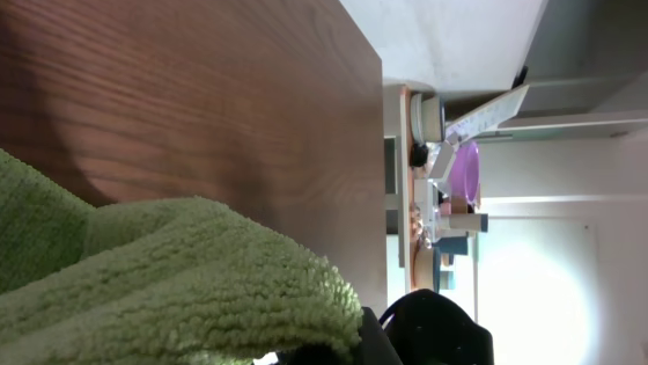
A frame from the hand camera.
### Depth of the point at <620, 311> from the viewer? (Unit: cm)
Approximately 289.8 cm.

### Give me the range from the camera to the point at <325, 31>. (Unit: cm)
Around 59.8 cm.

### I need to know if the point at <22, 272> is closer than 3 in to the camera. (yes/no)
No.

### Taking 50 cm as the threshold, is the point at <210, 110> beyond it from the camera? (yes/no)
No.

